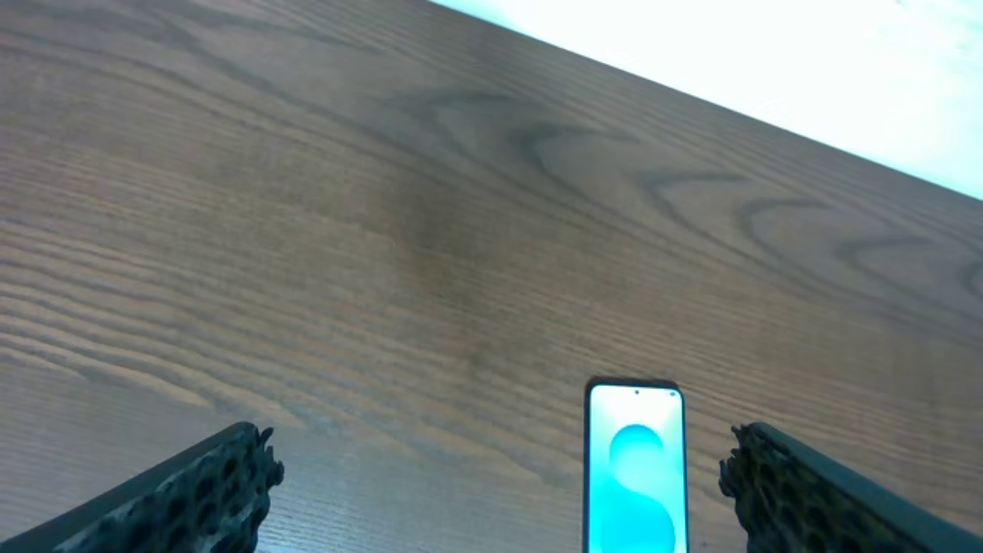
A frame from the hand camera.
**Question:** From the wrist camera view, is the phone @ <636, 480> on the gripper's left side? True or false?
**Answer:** false

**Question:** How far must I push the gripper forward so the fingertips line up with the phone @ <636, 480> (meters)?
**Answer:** around 0.182 m

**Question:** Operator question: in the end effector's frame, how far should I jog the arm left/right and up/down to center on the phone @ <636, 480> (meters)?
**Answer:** 0.101 m to the right and 0.211 m down

